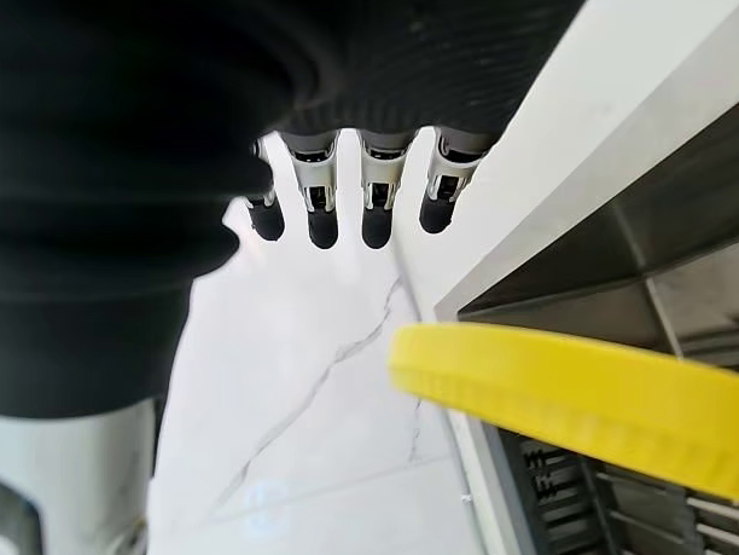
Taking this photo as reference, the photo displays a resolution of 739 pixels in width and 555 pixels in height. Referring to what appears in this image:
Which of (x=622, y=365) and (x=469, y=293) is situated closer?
(x=622, y=365)

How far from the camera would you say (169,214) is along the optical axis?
5.5cm

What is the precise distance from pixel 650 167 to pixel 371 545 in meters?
0.524

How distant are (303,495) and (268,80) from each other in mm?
542

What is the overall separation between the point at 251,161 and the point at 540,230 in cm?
18.3

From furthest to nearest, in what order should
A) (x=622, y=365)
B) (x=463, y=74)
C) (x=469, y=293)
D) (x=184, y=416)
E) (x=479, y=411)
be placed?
(x=184, y=416), (x=469, y=293), (x=479, y=411), (x=622, y=365), (x=463, y=74)

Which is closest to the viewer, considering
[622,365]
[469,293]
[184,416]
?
[622,365]

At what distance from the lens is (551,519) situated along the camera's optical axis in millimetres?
357

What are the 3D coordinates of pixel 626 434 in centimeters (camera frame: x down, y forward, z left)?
(5.2, 12.9, -8.4)

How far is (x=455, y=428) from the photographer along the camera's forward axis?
0.482m

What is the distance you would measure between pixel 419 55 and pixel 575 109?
14.4 centimetres

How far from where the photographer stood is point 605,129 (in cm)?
16.2

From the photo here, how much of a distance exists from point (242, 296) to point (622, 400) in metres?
0.494

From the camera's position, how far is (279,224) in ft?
0.545

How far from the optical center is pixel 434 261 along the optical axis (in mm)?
434

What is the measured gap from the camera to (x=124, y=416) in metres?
0.059

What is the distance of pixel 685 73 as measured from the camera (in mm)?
124

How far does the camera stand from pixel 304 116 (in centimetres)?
8.8

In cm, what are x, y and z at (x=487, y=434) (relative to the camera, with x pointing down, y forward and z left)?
(14.8, 36.2, -11.1)

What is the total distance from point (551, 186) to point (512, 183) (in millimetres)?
36

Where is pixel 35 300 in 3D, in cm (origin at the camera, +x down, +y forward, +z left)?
(0.3, 4.7, 4.3)

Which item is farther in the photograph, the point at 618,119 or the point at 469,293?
the point at 469,293

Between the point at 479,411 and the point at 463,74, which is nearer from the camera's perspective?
the point at 463,74
